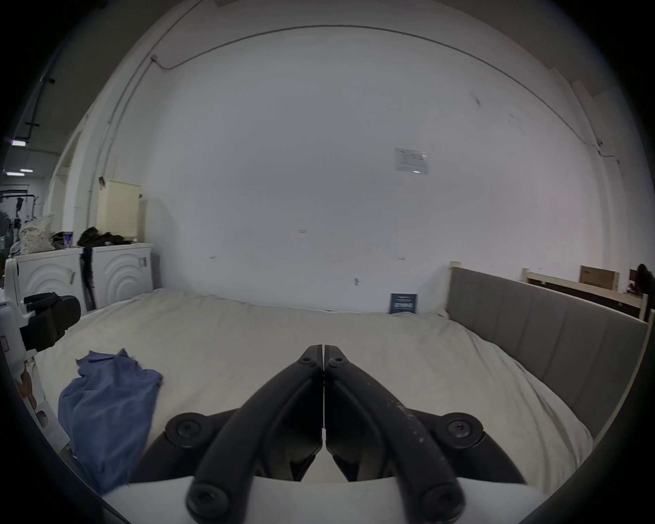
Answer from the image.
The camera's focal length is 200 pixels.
In terms of distance from the camera, does the point at (460, 290) exceed the point at (363, 103)? Write 1 for yes and 0 for no.

0

At what distance from the camera does the point at (310, 153) appear in centimetres? Reply in plain English.

111.1 cm or so.

Estimate the camera's range to the point at (317, 320). Give it in centimetres. Reply in plain English.

Around 95.6 cm.

Depth to the point at (202, 163), please. Give it in centimetres. Reply in plain English.

Approximately 116.0 cm.

From the viewpoint of this shot, is the point at (401, 201) under 70 cm away? Write 1 for yes and 0 for no.

0

